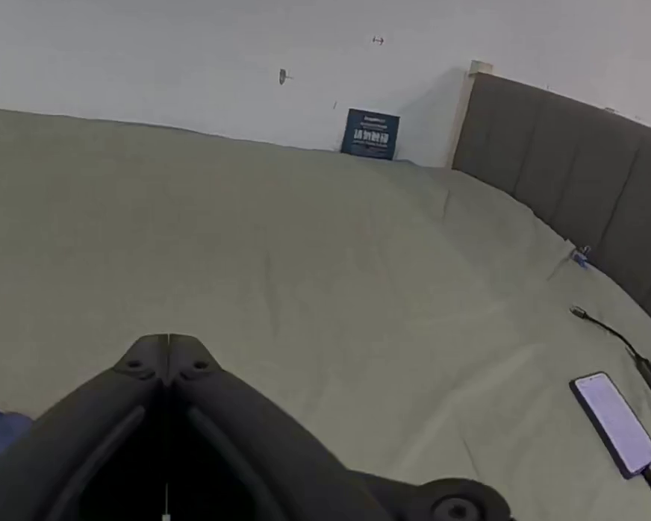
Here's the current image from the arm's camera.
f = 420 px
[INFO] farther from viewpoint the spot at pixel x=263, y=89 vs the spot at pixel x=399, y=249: spot at pixel x=263, y=89
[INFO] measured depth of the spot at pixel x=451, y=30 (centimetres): 119
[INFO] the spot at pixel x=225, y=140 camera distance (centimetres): 105
